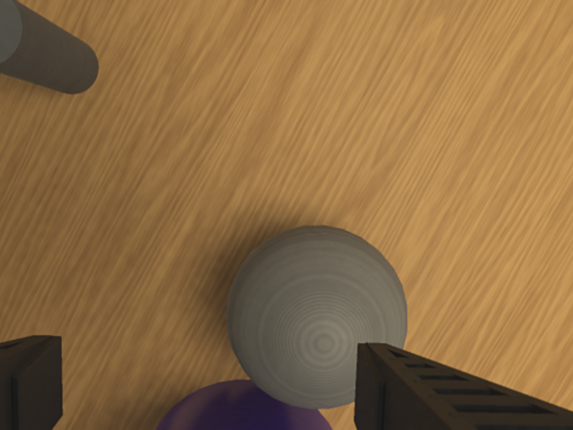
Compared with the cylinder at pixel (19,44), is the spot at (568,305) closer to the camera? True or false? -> false
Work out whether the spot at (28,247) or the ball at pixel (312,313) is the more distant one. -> the spot at (28,247)
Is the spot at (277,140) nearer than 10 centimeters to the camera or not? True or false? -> false
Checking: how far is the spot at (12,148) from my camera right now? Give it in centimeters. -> 23.4 centimeters
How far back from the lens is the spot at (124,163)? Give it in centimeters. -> 23.6 centimeters
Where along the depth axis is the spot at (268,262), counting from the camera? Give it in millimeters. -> 190 millimeters
